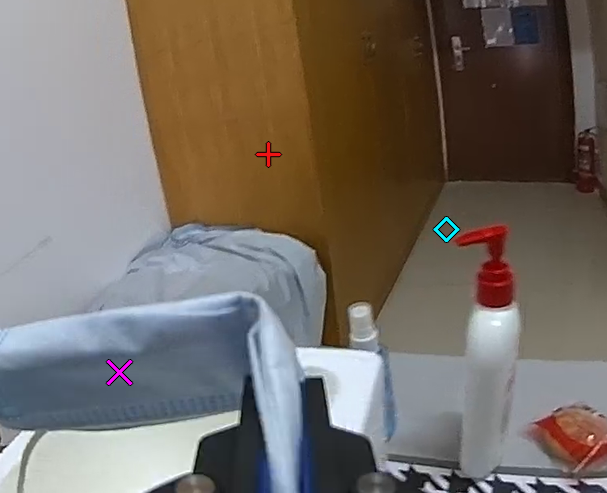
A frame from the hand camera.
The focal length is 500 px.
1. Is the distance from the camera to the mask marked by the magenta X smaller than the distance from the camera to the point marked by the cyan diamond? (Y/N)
Y
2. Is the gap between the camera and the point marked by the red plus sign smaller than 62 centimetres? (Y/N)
N
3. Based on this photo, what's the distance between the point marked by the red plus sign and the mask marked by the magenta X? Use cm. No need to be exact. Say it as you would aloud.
One hundred thirty-nine centimetres
